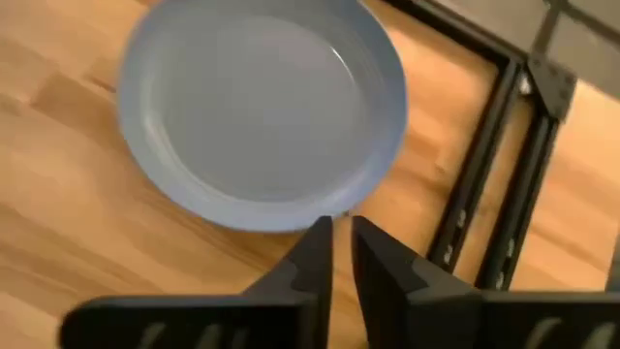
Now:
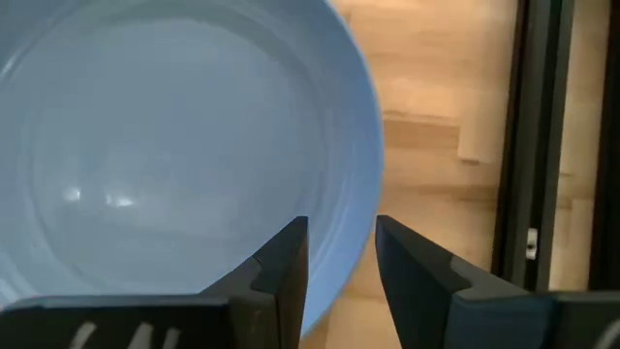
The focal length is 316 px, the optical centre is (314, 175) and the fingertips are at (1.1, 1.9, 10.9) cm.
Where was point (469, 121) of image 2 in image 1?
[446, 146]
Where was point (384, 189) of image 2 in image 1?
[390, 168]
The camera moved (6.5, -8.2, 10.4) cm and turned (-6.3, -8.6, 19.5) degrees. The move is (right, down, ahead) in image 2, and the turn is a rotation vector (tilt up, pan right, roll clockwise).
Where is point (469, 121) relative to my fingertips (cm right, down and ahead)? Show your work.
In image 1: (446, 146)
Lens distortion: small
Without the rotation = (446, 146) rotated by (6.3, 8.6, -19.5) degrees = (483, 52)
Shift in y = 52 - 121 = -69 px
Pixels from centre = 52 - 175 = -123 px
Depth = (focal length × move down - pixels from centre × move ahead) / shift = (316 × (-8.2) - (-123) × 10.4) / (-69) = (-2591.2 - (-1279.2)) / (-69) = -1312 / (-69) = 19.0 cm
Right of the camera = (x - centre x) × depth / focal length = (469 - 314) × 19.0 / 316 = 9.3 cm
Down from the camera = (y - centre y) × depth / focal length = (121 - 175) × 19.0 / 316 = -3.2 cm
Offset = (right, down, depth) - fingertips = (9.3, -3.2, 19.0) - (1.1, 1.9, 10.9) = (8.2, -5.1, 8.1) cm
Between the fingers? no
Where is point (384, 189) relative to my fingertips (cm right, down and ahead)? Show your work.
In image 1: (390, 168)
Lens distortion: small
Without the rotation = (390, 168) rotated by (6.3, 8.6, -19.5) degrees = (430, 97)
Shift in y = 97 - 189 = -92 px
Pixels from centre = 97 - 175 = -78 px
Depth = (focal length × move down - pixels from centre × move ahead) / shift = (316 × (-8.2) - (-78) × 10.4) / (-92) = (-2591.2 - (-811.2)) / (-92) = -1780 / (-92) = 19.3 cm
Right of the camera = (x - centre x) × depth / focal length = (384 - 314) × 19.3 / 316 = 4.3 cm
Down from the camera = (y - centre y) × depth / focal length = (189 - 175) × 19.3 / 316 = 0.9 cm
Offset = (right, down, depth) - fingertips = (4.3, 0.9, 19.3) - (1.1, 1.9, 10.9) = (3.2, -1.0, 8.4) cm
Between the fingers? no
